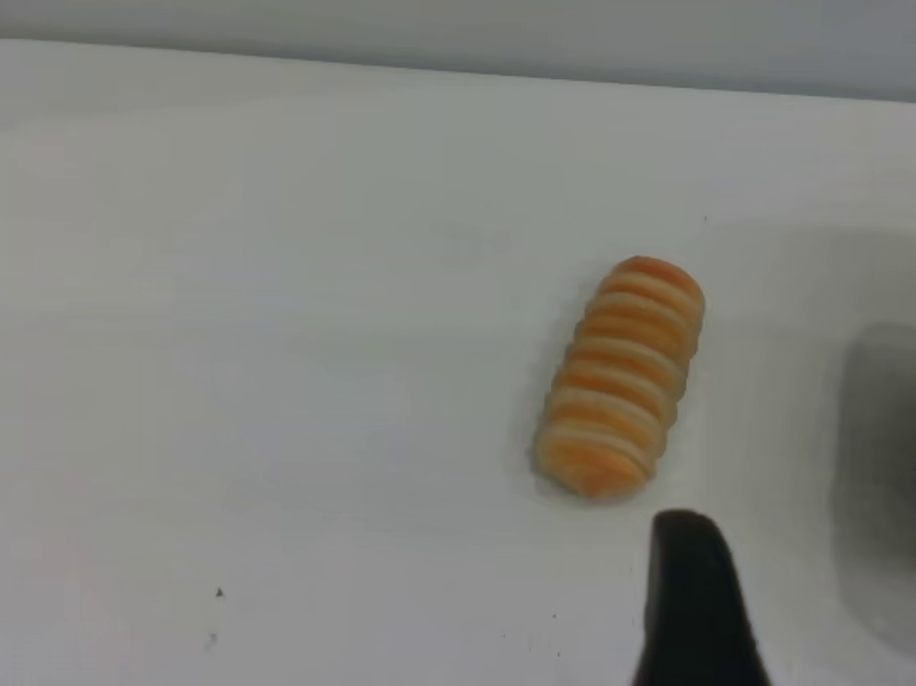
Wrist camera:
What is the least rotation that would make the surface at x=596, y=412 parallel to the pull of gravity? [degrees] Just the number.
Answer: 74
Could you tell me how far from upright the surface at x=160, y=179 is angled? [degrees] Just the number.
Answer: 90
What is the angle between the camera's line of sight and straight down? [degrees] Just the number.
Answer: 35
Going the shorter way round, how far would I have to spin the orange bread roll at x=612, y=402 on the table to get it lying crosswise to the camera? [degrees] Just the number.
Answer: 67
